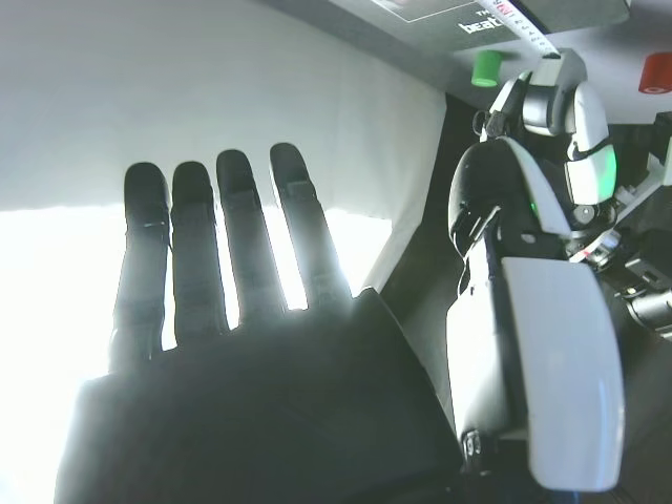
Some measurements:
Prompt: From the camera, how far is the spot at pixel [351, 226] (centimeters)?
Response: About 50.3 cm.

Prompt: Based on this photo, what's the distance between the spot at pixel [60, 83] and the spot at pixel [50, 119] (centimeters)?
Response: About 3.0 cm.

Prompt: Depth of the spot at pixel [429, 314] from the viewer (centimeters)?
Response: About 78.5 cm.

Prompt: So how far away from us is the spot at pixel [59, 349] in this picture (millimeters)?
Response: About 345 mm.

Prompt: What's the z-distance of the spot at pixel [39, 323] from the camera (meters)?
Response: About 0.322 m.

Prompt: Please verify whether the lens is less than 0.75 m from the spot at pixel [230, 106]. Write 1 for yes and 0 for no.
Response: 1

